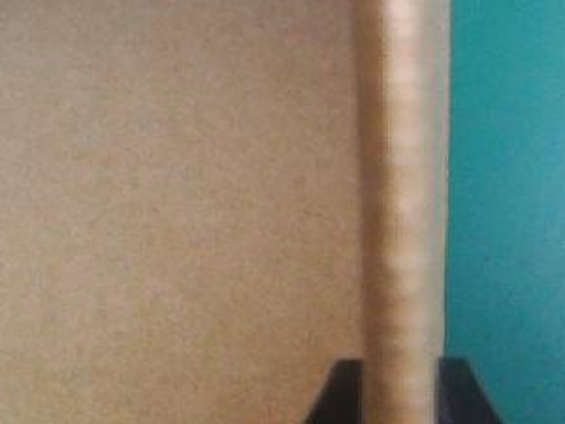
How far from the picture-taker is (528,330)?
339mm

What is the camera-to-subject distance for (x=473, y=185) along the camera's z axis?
36.3 cm

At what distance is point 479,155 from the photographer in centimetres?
36.5

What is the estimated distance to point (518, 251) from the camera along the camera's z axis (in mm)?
349

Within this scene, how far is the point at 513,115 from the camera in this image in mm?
364

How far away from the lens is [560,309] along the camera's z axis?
1.104 feet

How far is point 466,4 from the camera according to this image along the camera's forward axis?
38.6cm
